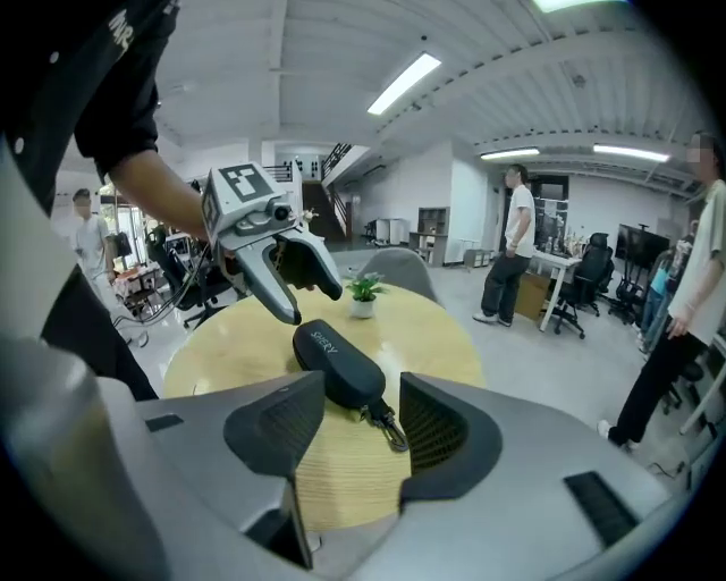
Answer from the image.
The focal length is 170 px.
How far away does the spot at x=483, y=208 sit from the point where this was shot? [centimeters] Tell me briefly.
=> I'd estimate 378.5 centimeters.
Now determine: the spot at x=413, y=361 or the spot at x=357, y=398, which is farther from the camera? Tell me briefly.
=> the spot at x=413, y=361
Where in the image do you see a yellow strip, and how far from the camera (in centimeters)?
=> This image doesn't seem to have a yellow strip in it.
Can the camera see the metal clip right now? Return a boolean.
=> True
